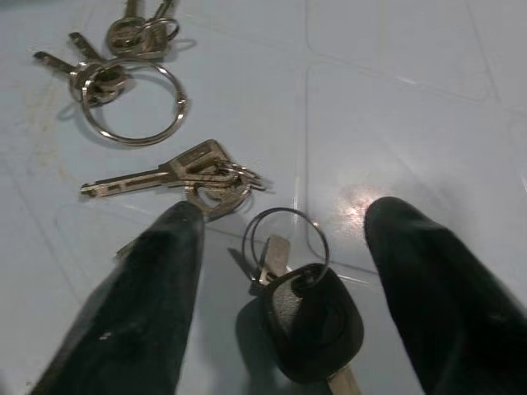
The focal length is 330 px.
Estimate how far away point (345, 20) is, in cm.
18.1
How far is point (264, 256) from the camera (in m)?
0.12
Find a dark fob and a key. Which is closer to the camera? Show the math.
Dark fob: at (314, 327), depth ≈ 9.9 cm
Key: at (110, 80), depth ≈ 13.7 cm
Comparison: 9.9 < 13.7
Closer: dark fob
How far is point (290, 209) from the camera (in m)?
0.13
